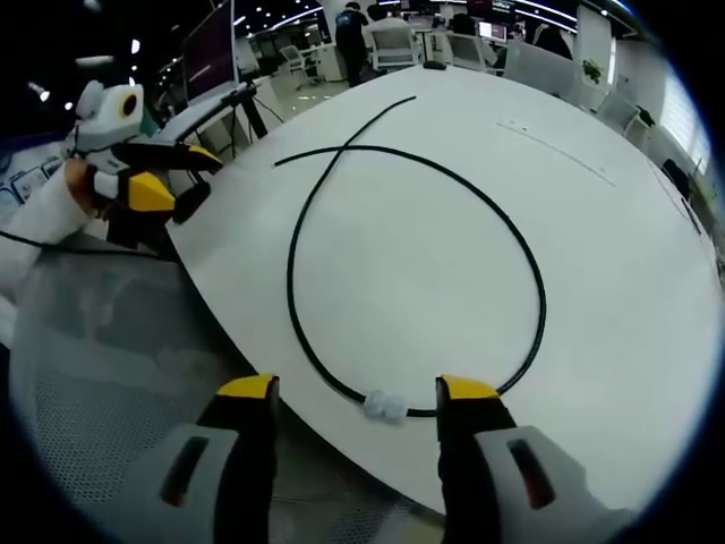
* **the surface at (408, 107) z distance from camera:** 43 centimetres.
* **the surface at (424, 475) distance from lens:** 13 centimetres.
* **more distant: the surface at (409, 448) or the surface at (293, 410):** The surface at (293, 410).
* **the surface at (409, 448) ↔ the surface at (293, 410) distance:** 10 centimetres.
